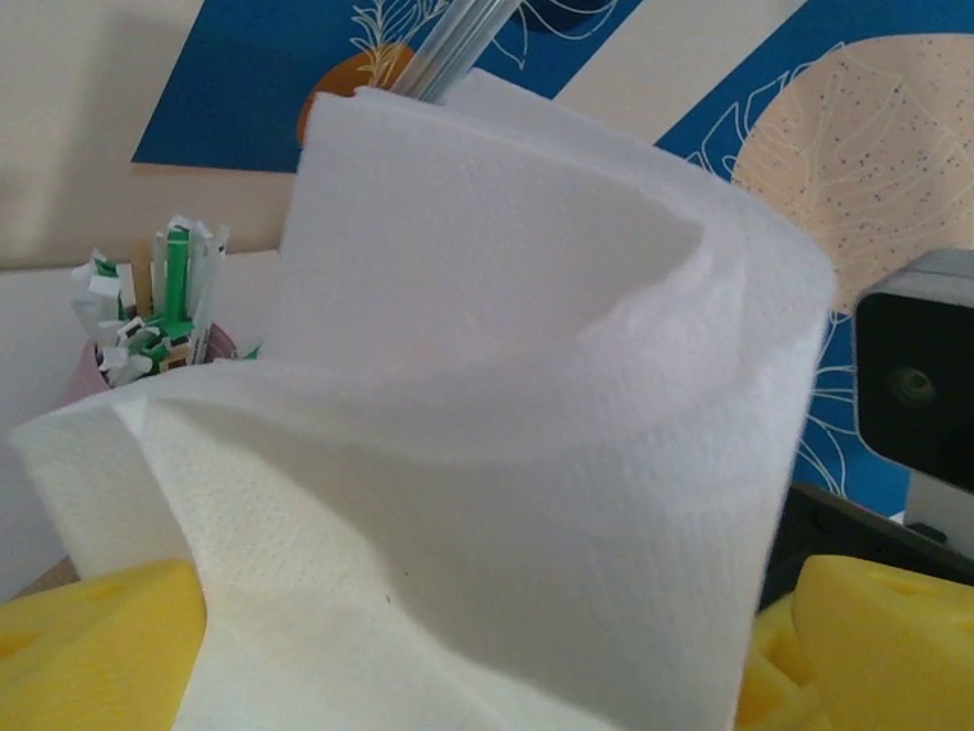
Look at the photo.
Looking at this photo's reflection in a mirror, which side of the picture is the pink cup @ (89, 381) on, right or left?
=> right
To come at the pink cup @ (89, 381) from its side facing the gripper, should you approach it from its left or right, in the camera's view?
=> right
